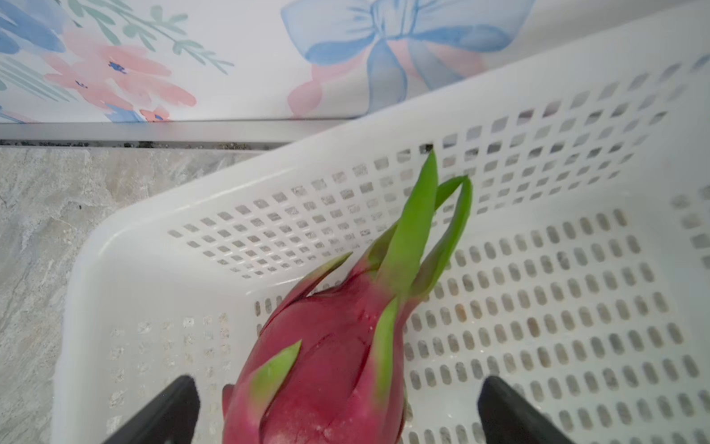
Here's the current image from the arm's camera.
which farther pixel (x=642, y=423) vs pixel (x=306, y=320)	pixel (x=642, y=423)
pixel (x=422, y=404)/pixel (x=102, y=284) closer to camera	pixel (x=102, y=284)
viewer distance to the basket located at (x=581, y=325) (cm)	18.5
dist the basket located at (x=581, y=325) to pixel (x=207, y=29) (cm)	29.4
